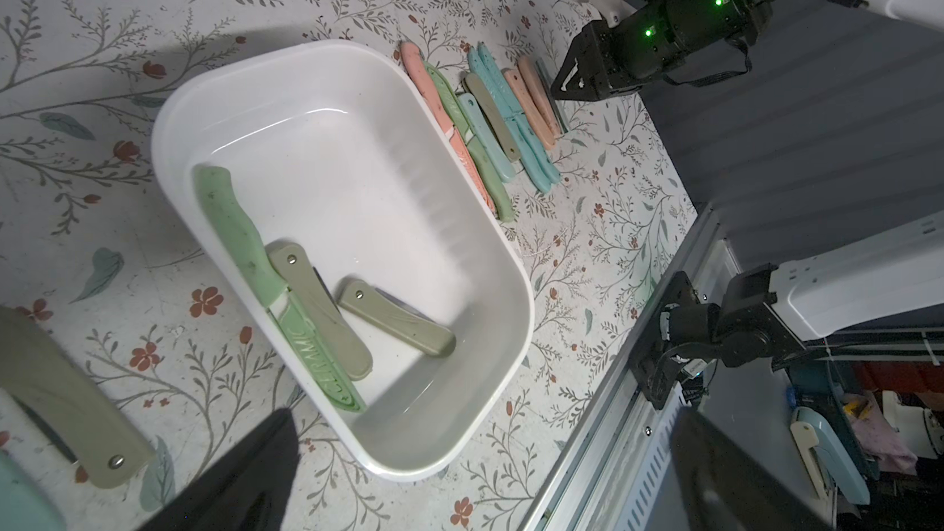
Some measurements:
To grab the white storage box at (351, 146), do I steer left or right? left
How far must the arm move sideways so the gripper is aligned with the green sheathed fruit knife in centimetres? 15.0 left
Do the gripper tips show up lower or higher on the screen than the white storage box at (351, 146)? lower
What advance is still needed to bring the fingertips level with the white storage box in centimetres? 23.5
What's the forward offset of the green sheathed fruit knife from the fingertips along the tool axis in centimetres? 14.3
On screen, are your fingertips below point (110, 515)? no
